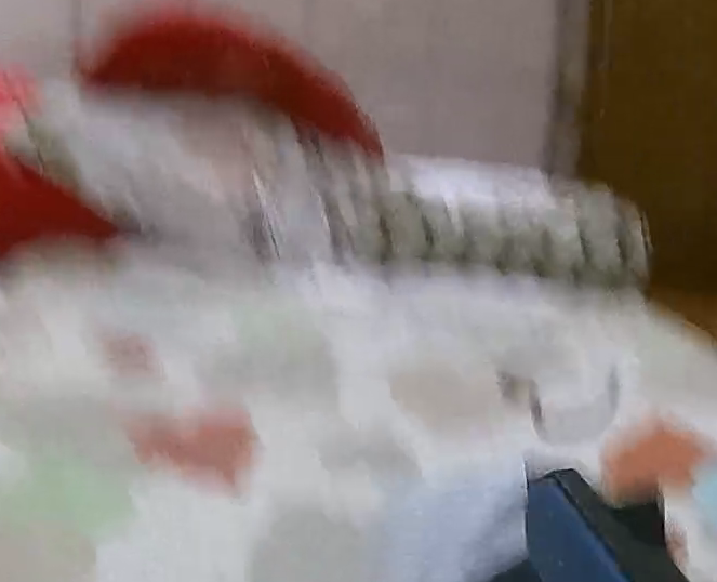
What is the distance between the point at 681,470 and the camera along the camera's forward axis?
1.502 ft

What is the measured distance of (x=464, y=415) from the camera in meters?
0.526

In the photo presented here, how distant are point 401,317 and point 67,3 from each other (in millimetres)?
2041

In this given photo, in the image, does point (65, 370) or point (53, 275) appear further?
point (53, 275)

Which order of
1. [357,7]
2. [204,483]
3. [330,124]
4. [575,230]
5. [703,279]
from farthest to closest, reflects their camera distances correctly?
[703,279] → [357,7] → [330,124] → [575,230] → [204,483]

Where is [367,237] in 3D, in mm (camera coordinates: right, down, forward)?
(11, -65, 813)

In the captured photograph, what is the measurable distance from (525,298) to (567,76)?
2.194 meters

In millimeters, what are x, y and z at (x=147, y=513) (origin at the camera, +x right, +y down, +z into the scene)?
(-125, 137, 374)

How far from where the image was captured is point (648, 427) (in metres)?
0.511

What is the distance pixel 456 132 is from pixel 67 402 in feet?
6.405

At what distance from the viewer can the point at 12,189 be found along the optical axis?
69.8 centimetres

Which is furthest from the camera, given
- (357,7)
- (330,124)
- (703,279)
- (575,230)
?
(703,279)

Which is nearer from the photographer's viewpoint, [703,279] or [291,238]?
[291,238]

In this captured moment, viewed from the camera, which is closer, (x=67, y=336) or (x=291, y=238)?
(x=67, y=336)

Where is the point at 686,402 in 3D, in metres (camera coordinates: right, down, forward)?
(0.302, 0.100, 0.549)

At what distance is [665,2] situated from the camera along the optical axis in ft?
8.310

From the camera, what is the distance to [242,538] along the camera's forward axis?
368 millimetres

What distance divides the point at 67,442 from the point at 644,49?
2875 mm

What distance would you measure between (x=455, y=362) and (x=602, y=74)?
246.6 centimetres

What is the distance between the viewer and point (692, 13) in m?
2.546

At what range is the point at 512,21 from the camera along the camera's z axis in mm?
2098

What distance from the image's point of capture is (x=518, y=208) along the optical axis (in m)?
0.898

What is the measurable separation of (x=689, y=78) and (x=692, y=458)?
8.971 feet
